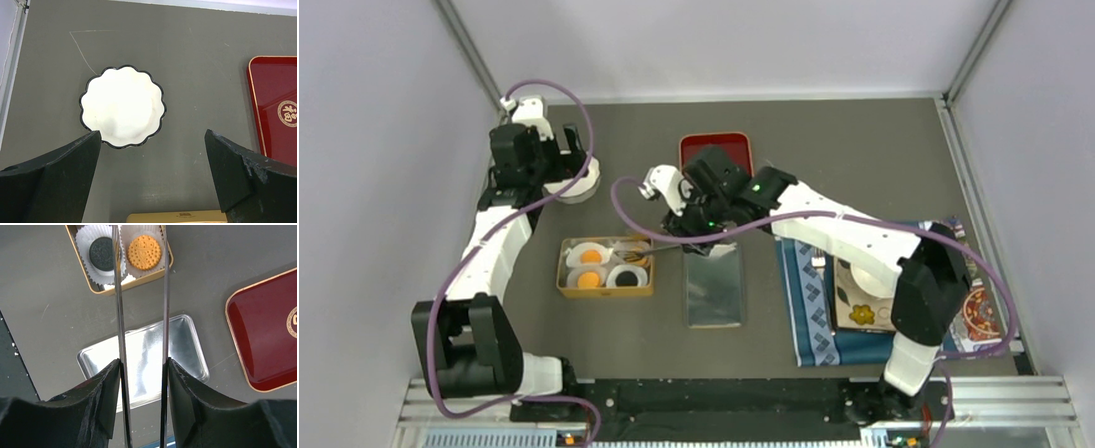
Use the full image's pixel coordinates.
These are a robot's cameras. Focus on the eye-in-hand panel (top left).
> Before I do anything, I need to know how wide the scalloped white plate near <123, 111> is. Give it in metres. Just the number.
0.135
